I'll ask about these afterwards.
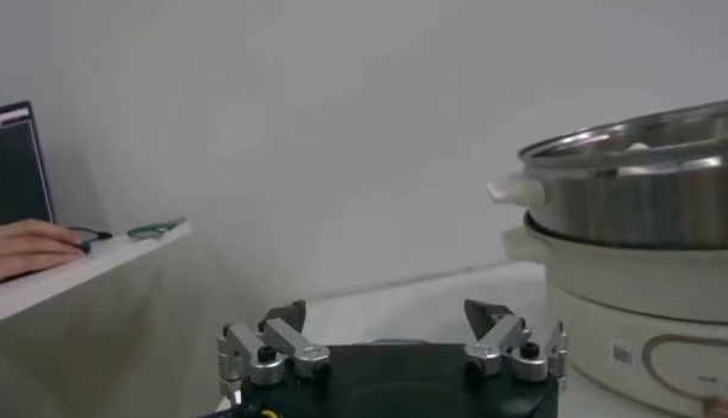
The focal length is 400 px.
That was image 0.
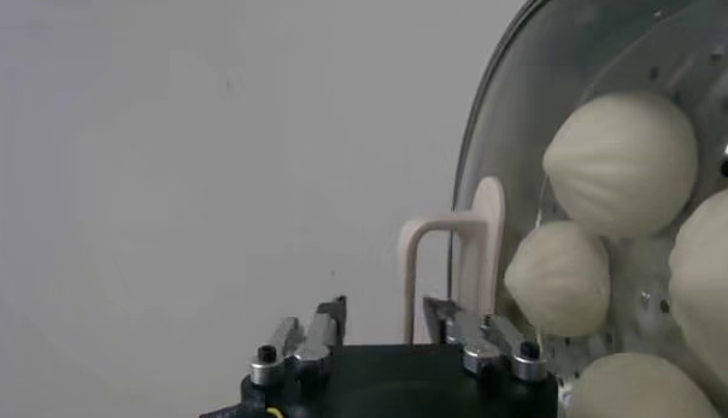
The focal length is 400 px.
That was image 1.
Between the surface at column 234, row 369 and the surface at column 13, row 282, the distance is 29.3 centimeters.
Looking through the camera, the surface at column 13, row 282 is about 48.7 centimeters away.
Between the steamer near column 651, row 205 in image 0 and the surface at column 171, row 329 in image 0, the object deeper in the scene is the surface at column 171, row 329 in image 0.
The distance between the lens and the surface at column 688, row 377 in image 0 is 28.6 centimeters.
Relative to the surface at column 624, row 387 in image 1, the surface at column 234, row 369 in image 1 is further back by 31.6 centimeters.
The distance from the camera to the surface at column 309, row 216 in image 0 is 72.0 centimeters.
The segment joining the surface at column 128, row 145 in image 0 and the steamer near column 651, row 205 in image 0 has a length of 77.6 centimeters.
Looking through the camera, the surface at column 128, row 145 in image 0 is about 71.6 centimeters away.
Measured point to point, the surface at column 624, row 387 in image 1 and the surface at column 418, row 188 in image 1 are 33.7 centimeters apart.
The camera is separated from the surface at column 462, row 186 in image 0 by 69.2 centimeters.
